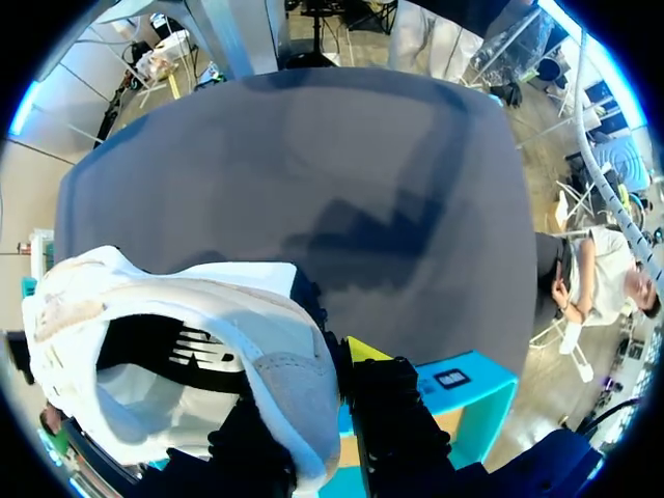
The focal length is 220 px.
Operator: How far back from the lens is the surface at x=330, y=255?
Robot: 14.0 inches.
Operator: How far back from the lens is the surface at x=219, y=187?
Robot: 13.7 inches.
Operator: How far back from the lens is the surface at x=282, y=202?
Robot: 13.9 inches.
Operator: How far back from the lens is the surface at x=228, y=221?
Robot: 13.8 inches.
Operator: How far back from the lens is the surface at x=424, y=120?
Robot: 14.4 inches.
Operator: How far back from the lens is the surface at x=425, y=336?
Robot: 14.2 inches.
